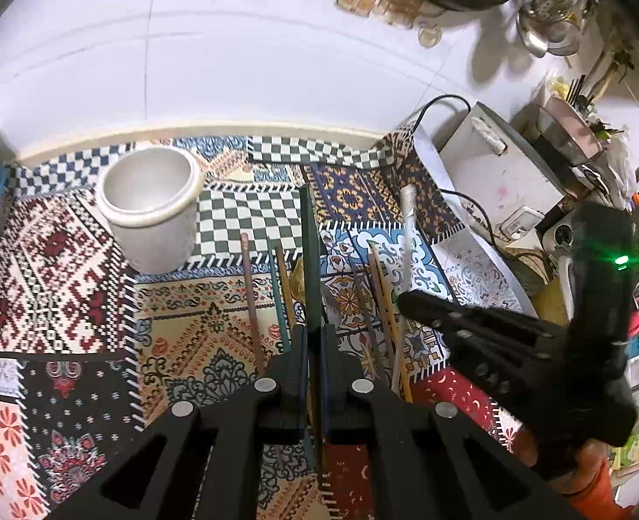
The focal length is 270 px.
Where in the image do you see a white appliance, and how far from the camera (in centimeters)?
(503, 180), 34.0 centimeters

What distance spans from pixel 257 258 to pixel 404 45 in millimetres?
370

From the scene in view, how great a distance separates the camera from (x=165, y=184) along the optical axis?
20.4 centimetres

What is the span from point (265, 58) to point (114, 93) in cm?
19.8

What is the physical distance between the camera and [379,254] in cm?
32.7

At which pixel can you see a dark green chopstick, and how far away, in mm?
(310, 255), 137 mm

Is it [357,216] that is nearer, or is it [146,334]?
[146,334]

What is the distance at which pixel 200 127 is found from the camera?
306mm

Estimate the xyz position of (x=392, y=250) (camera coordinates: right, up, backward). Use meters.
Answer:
(0.095, 0.013, -0.344)

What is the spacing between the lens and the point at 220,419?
6.4cm

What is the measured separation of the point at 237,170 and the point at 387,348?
0.937ft

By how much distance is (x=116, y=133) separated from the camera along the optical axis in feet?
0.82

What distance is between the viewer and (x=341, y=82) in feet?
1.08

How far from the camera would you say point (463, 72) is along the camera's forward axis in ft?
1.14

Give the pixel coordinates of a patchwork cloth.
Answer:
[61, 299]

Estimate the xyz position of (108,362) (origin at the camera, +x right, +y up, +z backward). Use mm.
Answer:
(-179, -86, -164)

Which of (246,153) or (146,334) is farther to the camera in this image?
(246,153)

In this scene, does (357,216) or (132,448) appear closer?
(132,448)

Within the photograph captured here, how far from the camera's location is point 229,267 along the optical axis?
25.5 centimetres

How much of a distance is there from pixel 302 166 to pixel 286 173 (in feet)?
0.11

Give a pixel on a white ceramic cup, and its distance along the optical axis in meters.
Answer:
(151,211), 0.157 meters

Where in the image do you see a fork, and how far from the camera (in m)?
[330,301], 0.273 m
